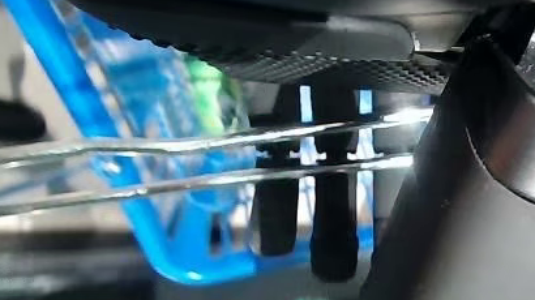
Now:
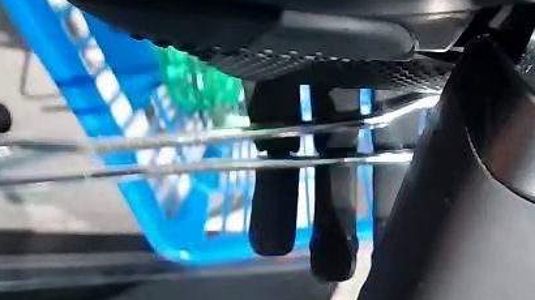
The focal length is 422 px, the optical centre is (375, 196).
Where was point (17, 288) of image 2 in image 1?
[60, 288]
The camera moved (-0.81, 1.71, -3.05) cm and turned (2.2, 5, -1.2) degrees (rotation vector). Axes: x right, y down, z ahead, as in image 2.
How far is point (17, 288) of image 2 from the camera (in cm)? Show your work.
Same point in image 1: (60, 288)
Lens distortion: small
Corrected for the turn = (60, 288) rotated by (-2.2, -5, 1.2) degrees = (-7, 305)
Shift in x = -7 - 17 = -24 px
Pixels from centre = -7 - 375 = -382 px
Depth = (focal length · move right - pixels from centre · move ahead) / shift = (422 · (-0.81) - (-382) · (-3.05)) / (-24) = (-341.82 - 1165.1) / (-24) = -1506.92 / (-24) = 62.8 cm
